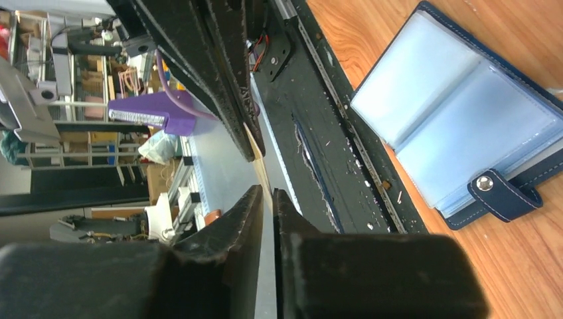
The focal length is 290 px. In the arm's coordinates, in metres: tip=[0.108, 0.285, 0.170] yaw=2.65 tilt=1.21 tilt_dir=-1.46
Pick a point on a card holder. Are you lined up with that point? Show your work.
Card holder: pixel (468, 121)
Spot straight below the gripper: (417, 180)
Offset right in the image ≈ 0.036 m
Offset up in the image ≈ 0.043 m
Image right, in the arm's axes = (cos(yaw), sin(yaw)) = (cos(2.65), sin(2.65)) = (-0.882, 0.472)
Image up, in the arm's axes = (-sin(yaw), cos(yaw)) = (-0.472, -0.882)
Move = offset right × image right + offset up × image up = 0.036 × (-0.882, 0.472) + 0.043 × (-0.472, -0.882) = (-0.052, -0.021) m
Target = tip + move = (0.108, 0.285) + (-0.052, -0.021) = (0.056, 0.264) m
Length of the move = √((-0.052)² + (-0.021)²) = 0.056 m
Lined up (within 0.02 m)? 0.056 ≥ 0.02, so no
